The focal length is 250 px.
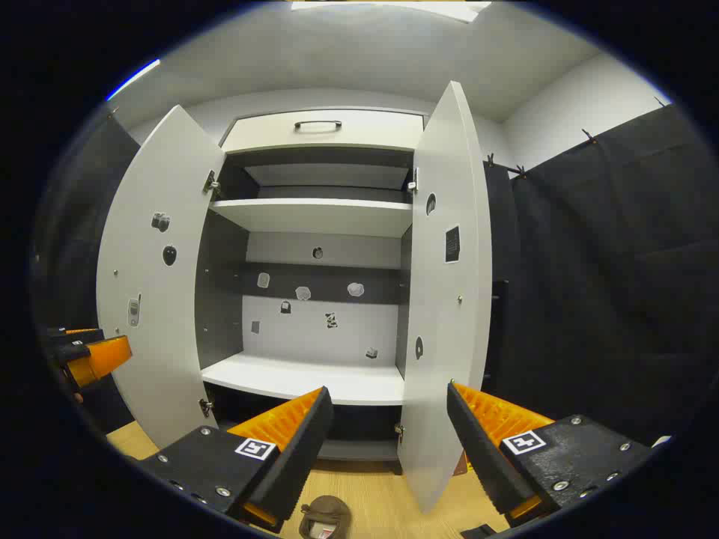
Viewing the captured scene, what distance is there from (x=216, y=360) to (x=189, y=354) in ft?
0.52

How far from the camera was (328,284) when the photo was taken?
2.558 feet

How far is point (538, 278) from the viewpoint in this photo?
3.230ft

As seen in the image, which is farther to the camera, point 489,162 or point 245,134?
point 489,162

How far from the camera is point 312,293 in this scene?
77.6cm

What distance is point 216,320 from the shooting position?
0.64m

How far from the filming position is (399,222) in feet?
2.11

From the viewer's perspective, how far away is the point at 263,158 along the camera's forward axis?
601 mm

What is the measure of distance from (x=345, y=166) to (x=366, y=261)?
0.35 metres

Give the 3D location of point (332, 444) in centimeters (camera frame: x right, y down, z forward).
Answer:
(-10.4, 60.4, 54.7)

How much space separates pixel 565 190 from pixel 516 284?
662 millimetres

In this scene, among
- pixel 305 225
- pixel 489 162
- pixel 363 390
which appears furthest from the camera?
pixel 489 162

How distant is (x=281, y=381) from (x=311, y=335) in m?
0.23

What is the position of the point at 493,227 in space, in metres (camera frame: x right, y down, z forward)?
(0.680, -0.253, 1.075)

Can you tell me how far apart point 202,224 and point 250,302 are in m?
0.35

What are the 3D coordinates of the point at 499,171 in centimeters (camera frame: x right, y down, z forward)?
(85.2, -70.4, 118.9)

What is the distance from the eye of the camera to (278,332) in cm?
75.9

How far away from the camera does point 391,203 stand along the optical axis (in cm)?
54.5

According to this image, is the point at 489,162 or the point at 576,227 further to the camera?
the point at 489,162

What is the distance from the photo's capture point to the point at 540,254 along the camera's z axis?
0.99 meters

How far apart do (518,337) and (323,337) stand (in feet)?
3.06

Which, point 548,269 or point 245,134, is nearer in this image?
point 245,134

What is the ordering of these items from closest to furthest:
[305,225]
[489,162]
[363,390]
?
[363,390]
[305,225]
[489,162]
